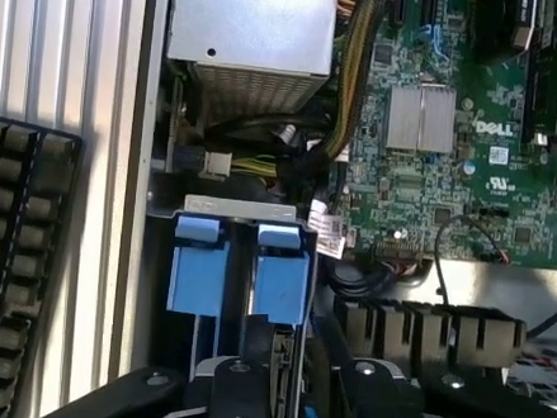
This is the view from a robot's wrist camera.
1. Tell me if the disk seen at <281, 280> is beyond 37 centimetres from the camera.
No.
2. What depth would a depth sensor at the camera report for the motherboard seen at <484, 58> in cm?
32 centimetres.
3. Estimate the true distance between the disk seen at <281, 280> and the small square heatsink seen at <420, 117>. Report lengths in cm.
19 centimetres.
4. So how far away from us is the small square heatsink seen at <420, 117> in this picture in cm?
34 centimetres.
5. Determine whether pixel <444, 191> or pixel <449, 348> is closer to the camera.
Pixel <449, 348>.
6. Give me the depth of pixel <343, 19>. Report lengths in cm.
31 centimetres.
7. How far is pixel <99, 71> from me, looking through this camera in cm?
35 centimetres.
